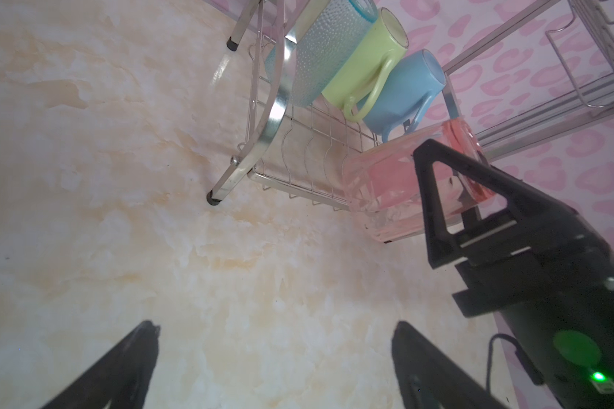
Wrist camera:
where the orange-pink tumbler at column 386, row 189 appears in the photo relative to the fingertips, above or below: above
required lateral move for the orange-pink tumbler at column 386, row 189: right
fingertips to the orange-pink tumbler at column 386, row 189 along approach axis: 12.1 centimetres
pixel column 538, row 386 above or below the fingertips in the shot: below
